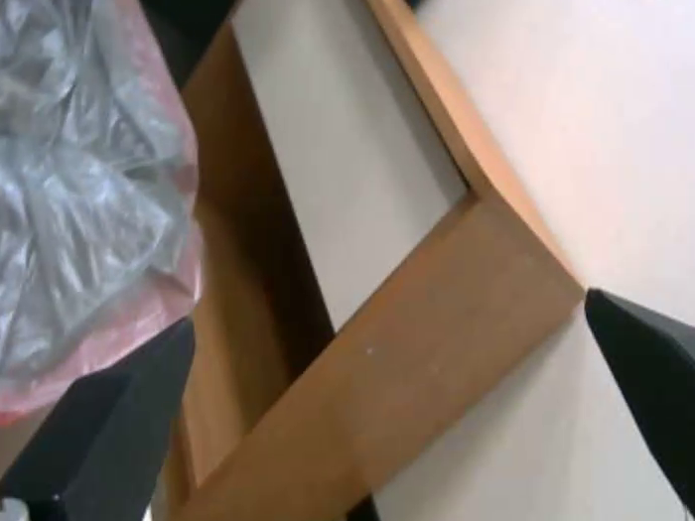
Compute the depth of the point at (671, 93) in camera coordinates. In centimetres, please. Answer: Roughly 59 cm.
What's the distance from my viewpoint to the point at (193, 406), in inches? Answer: Roughly 22 in.
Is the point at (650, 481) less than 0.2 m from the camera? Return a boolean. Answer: False
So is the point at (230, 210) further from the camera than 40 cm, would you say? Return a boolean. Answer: True
